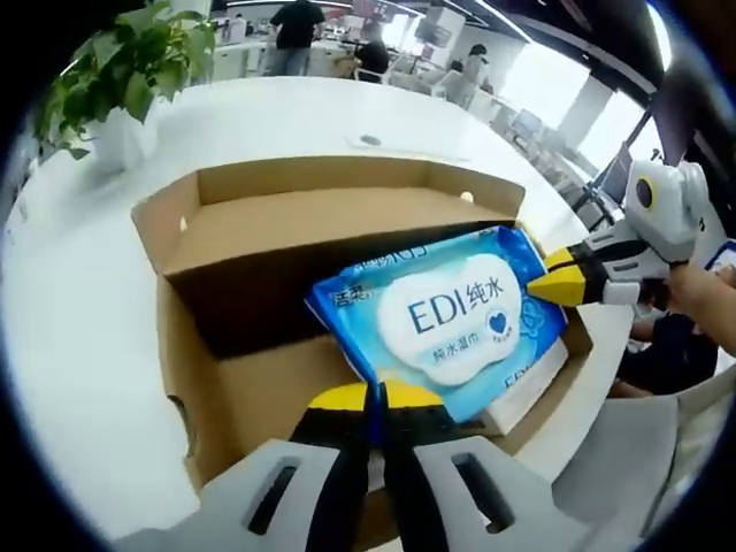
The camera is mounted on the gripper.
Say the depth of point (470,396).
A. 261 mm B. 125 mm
B
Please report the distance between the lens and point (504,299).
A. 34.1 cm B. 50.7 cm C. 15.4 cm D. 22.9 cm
C
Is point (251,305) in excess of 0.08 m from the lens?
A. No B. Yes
B
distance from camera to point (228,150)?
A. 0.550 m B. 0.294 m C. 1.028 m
B
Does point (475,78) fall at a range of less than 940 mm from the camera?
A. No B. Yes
A
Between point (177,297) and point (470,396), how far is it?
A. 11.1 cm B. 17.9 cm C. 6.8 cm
B
